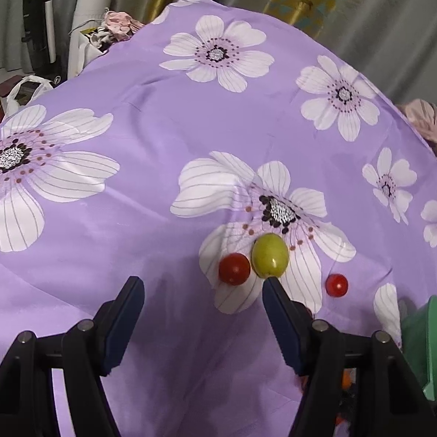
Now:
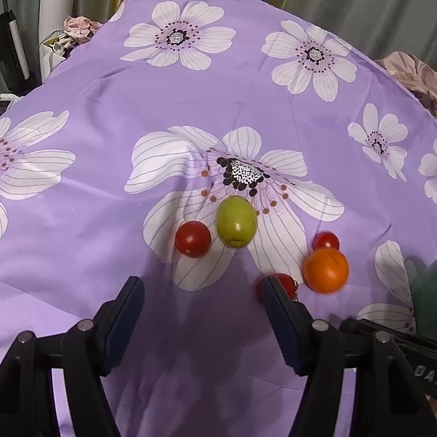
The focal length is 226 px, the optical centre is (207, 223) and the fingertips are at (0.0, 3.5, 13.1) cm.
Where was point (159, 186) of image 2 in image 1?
[208, 215]
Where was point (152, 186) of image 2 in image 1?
[200, 214]
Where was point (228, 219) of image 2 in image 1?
[266, 255]
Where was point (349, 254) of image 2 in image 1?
[354, 292]
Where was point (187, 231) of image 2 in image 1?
[233, 262]
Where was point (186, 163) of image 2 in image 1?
[233, 196]
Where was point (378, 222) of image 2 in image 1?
[382, 265]
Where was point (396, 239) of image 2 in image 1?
[394, 281]
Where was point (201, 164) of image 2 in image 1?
[247, 200]
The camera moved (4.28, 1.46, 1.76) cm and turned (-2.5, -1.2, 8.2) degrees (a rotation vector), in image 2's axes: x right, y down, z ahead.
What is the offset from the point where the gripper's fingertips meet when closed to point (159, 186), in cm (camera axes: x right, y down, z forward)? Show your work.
In image 1: (208, 215)
Lens distortion: small
Corrected for the turn = (208, 215) rotated by (2.5, 1.2, -8.2) degrees = (211, 205)
Disparity in x = 211 − 159 = 52 px
Pixels from centre = 211 − 207 = 4 px
Depth = (focal length × move right − pixels from centre × move ahead) ÷ disparity = (226 × 4.28 − 4 × 1.76) ÷ 52 = (967.28 − 7.04) ÷ 52 = 960.24 ÷ 52 = 18.5 cm
Right of the camera = (x − centre x) × depth ÷ focal length = (159 − 207) × 18.5 ÷ 226 = -3.9 cm
Down from the camera = (y − centre y) × depth ÷ focal length = (186 − 223) × 18.5 ÷ 226 = -3.0 cm
Offset = (right, down, depth) − fingertips = (-3.9, -3.0, 18.5) − (0.0, 3.5, 13.1) = (-3.9, -6.5, 5.4) cm
Would closing now pinch that exact spot? no
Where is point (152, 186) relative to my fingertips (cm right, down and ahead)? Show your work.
In image 1: (200, 214)
Lens distortion: small
Corrected for the turn = (200, 214) rotated by (2.5, 1.2, -8.2) degrees = (203, 205)
Disparity in x = 203 − 152 = 51 px
Pixels from centre = 203 − 207 = -4 px
Depth = (focal length × move right − pixels from centre × move ahead) ÷ disparity = (226 × 4.28 − (-4) × 1.76) ÷ 51 = (967.28 − (-7.04)) ÷ 51 = 974.32 ÷ 51 = 19.1 cm
Right of the camera ≈ -4.8 cm
Down from the camera ≈ -3.2 cm
Offset = (right, down, depth) − fingertips = (-4.8, -3.2, 19.1) − (0.0, 3.5, 13.1) = (-4.8, -6.7, 6.0) cm
Would closing now pinch that exact spot? no
